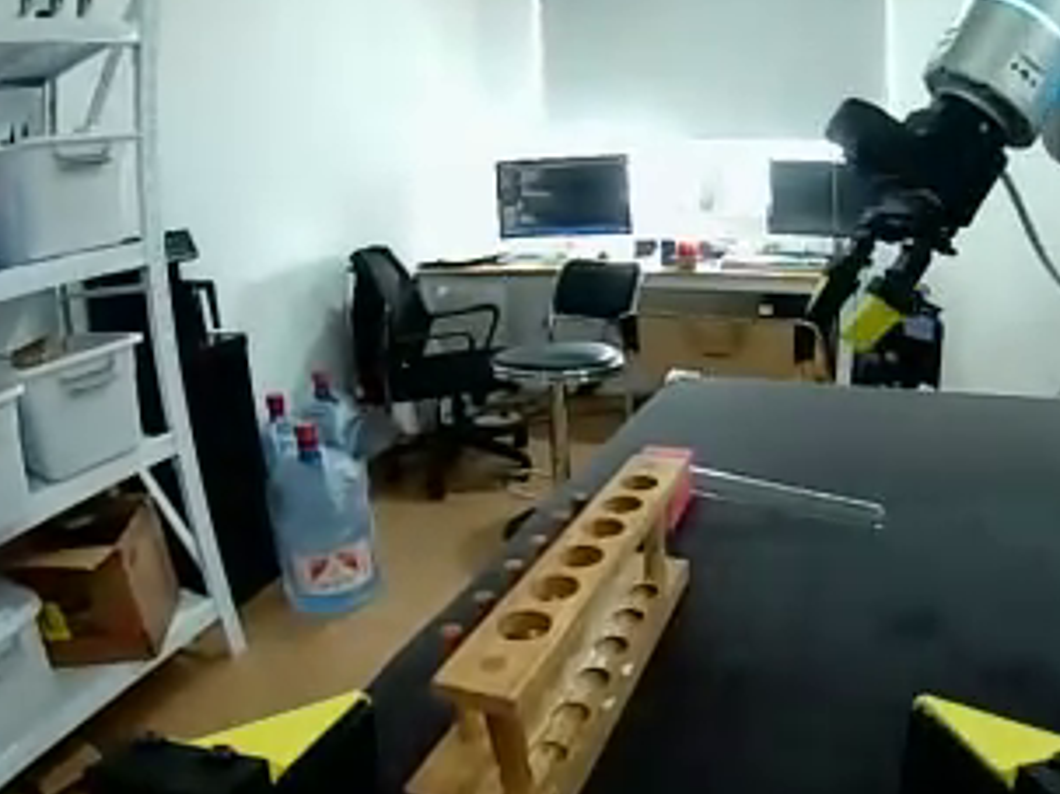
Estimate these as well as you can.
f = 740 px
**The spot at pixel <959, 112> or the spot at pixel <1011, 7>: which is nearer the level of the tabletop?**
spot at pixel <959, 112>

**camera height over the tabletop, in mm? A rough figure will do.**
244

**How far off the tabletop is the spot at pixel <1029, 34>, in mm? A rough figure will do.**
373

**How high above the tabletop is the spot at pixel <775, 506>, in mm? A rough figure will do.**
0

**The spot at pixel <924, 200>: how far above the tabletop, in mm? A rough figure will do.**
248

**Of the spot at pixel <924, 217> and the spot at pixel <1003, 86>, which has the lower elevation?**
spot at pixel <924, 217>

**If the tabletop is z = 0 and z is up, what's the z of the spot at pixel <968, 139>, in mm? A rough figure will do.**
293

